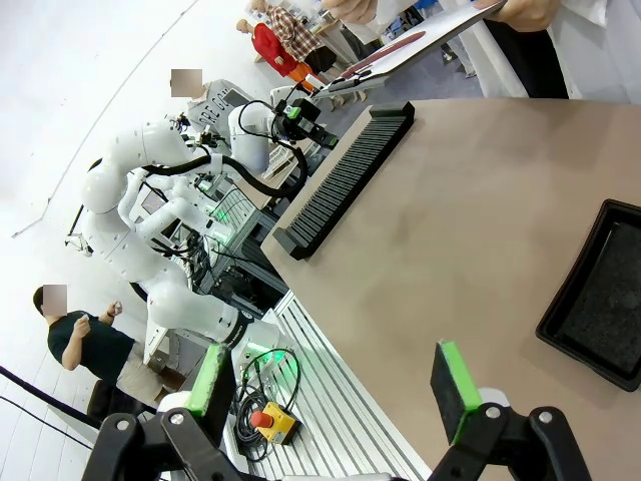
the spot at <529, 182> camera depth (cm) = 47.6
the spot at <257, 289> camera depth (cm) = 259.2
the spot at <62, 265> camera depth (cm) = 374.9
